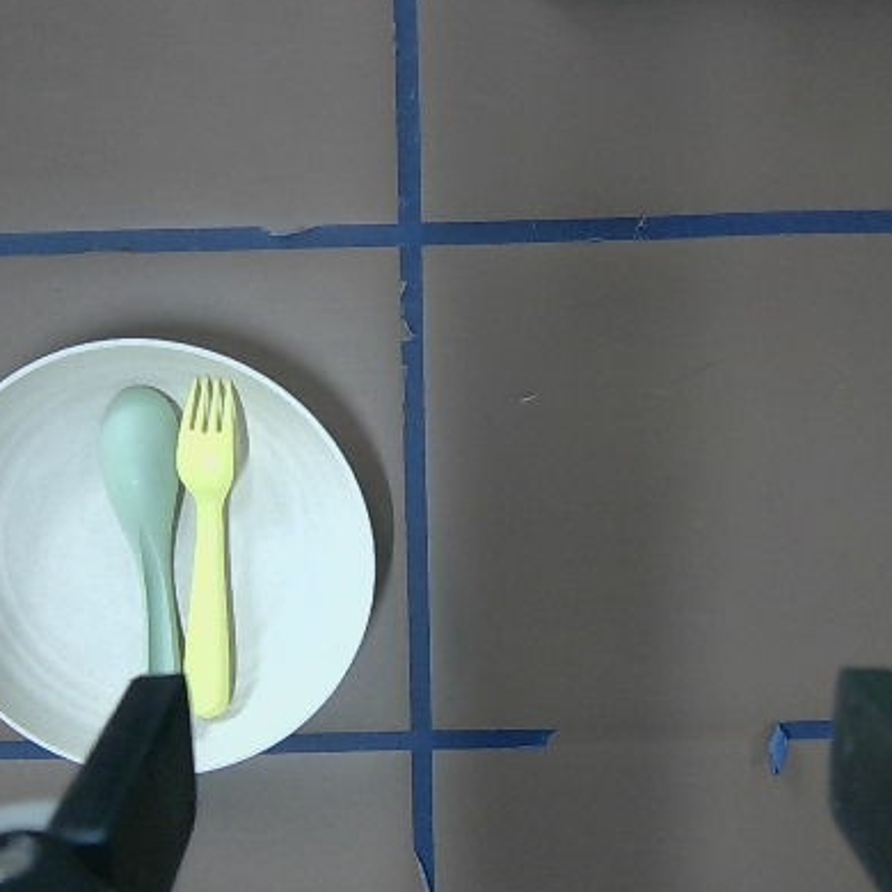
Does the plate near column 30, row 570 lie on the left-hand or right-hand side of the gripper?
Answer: From what I can see, left.
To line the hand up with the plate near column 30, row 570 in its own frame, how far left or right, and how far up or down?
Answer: Shift 20.3 centimetres to the left and 8.9 centimetres down.
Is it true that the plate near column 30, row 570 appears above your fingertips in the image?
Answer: Yes.
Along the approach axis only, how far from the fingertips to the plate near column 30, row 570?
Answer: 31.5 centimetres more.
